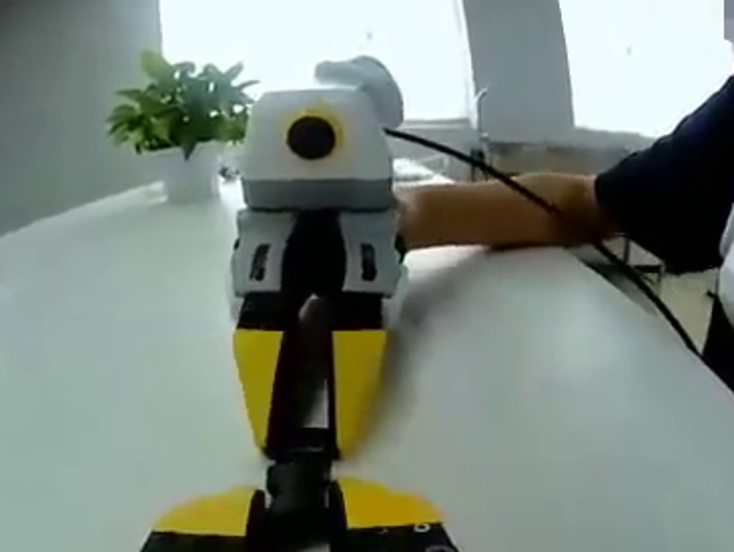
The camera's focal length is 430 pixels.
[request] Work out how far the point at (237, 139) is from the camera's viewpoint. Answer in cm. Just the number.
[reply] 94.9
[request] What is the distance between the camera and the point at (105, 540)? Answer in cm. Just the number.
[reply] 9.9
[request] The point at (456, 506) further away than the point at (51, 109)? Yes or no?
[reply] no
[request] Say which is more distant from the camera: the point at (600, 468) or the point at (424, 25).
[reply] point at (424, 25)
[request] What's the depth to the point at (359, 227)? Answer in cm. Just the number.
[reply] 21.0
[request] Please compute the straight-line distance between the point at (600, 468) and the point at (359, 227). Answer in cm. Just the number.
[reply] 15.4
[request] Estimate the true distance between the point at (105, 540) and the point at (456, 506). Answer in cm. Just the number.
[reply] 11.6
[request] Distance from the point at (424, 25) to the point at (51, 109)? Answer in cm. Just the number.
[reply] 224.8
